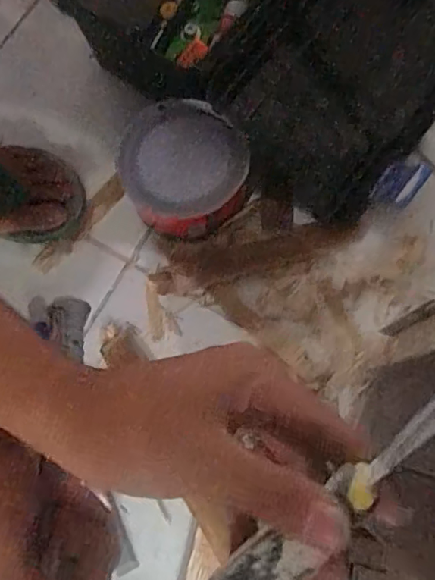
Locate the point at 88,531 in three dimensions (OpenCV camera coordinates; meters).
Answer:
(-0.065, 0.118, 0.279)

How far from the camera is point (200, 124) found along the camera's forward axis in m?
0.519

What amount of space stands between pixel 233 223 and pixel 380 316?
0.176m

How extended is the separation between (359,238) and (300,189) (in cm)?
8.0

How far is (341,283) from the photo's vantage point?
54.5 cm

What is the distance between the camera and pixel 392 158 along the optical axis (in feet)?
1.800

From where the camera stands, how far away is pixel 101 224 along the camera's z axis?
22.16 inches

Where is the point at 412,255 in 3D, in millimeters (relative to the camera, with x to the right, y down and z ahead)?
(202, -39, 547)

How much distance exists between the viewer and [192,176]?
1.647ft

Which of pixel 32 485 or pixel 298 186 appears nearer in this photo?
pixel 32 485

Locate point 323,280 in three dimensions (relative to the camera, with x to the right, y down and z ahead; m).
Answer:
(0.110, -0.014, 0.548)

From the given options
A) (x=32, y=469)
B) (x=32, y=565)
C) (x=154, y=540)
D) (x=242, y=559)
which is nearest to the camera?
(x=242, y=559)

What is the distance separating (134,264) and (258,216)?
142 mm

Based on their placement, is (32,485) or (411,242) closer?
(32,485)

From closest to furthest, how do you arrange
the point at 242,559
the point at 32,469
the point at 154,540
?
the point at 242,559, the point at 32,469, the point at 154,540

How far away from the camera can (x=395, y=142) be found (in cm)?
54.8

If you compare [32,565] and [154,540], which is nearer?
[32,565]

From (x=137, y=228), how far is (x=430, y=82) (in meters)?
0.360

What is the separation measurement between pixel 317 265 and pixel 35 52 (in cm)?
43.4

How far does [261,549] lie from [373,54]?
0.478m

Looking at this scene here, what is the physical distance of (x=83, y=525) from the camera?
278 mm

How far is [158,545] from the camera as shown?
0.506 metres

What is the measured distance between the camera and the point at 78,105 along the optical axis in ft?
2.020
